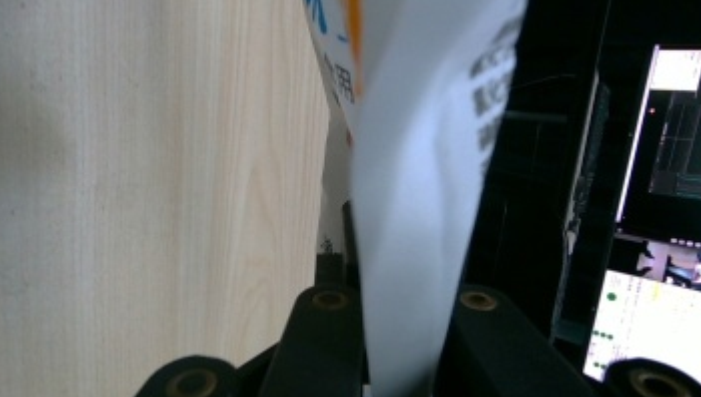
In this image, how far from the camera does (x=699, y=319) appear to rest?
162.7 centimetres

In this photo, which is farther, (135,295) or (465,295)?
(135,295)

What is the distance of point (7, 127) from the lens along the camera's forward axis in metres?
0.151

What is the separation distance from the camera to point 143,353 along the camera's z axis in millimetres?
218

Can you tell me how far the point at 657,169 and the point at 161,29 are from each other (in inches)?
73.39

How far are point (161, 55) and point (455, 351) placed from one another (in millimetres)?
188

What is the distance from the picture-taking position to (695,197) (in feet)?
5.212

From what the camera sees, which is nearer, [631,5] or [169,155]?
[169,155]

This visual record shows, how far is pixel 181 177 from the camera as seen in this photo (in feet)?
0.717

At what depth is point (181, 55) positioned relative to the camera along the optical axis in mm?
207

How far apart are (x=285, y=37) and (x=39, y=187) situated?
162mm

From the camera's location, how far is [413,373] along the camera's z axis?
69mm

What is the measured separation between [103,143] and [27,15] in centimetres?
5.2

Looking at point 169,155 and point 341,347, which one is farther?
point 169,155

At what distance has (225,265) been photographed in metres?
0.257

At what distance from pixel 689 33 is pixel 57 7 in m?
1.905

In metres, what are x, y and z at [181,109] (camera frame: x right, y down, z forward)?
(-0.083, -0.044, 0.212)

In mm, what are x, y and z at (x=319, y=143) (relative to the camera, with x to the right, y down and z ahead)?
(-23, -40, 318)

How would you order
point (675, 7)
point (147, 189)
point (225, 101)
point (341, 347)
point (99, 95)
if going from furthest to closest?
1. point (675, 7)
2. point (225, 101)
3. point (147, 189)
4. point (99, 95)
5. point (341, 347)

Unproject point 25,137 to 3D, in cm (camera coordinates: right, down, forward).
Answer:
(-11.9, -2.2, 15.6)

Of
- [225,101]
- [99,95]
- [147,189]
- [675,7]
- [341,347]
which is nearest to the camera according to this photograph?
[341,347]

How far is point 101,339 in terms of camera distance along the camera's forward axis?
7.72 inches

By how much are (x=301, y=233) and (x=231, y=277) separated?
7.0 centimetres
